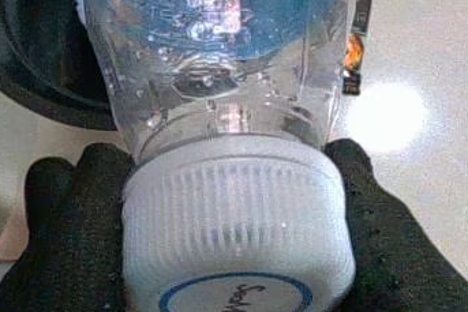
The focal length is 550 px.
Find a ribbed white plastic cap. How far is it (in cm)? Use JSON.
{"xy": [238, 247], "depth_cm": 6.3}
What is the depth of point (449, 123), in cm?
51.9
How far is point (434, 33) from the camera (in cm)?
52.1
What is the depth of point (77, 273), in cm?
6.4
